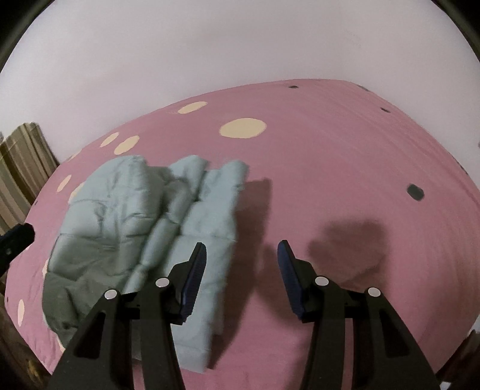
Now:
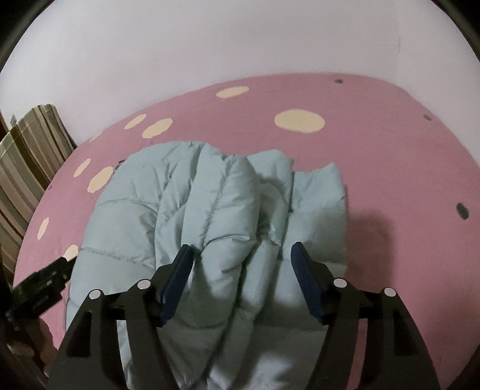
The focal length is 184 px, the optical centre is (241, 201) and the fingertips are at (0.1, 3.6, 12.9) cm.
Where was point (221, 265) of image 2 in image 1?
[126, 232]
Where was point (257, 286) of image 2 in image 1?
[149, 249]
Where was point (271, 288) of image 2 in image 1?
[167, 253]
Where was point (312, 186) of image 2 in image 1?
[217, 180]
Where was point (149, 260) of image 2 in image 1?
[98, 240]
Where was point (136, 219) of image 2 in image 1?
[92, 212]
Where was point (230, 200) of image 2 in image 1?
[133, 191]
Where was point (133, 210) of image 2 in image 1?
[91, 206]
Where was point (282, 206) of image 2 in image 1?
[185, 196]
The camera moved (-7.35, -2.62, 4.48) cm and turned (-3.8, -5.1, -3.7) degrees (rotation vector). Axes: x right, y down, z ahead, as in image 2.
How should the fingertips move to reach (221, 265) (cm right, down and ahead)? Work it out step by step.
Match in image 1: (126, 232)
Lens distortion: too large to triangulate
Estimated depth ≈ 10.4 cm
Right of the camera ≈ -1.2 cm
Down from the camera ≈ 3.8 cm
Offset = (right, down, depth) - fingertips = (-1.2, 3.8, 10.4) - (0.1, 3.6, 12.9) = (-1.3, 0.2, -2.5) cm
Would closing now pinch that exact spot? yes
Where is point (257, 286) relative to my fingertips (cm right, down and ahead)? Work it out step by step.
Match in image 1: (149, 249)
Lens distortion: too large to triangulate
Estimated depth ≈ 11.0 cm
Right of the camera ≈ 1.0 cm
Down from the camera ≈ 5.5 cm
Offset = (right, down, depth) - fingertips = (1.0, 5.5, 11.0) - (0.1, 3.6, 12.9) = (0.9, 1.9, -1.9) cm
Would closing now pinch that exact spot? maybe
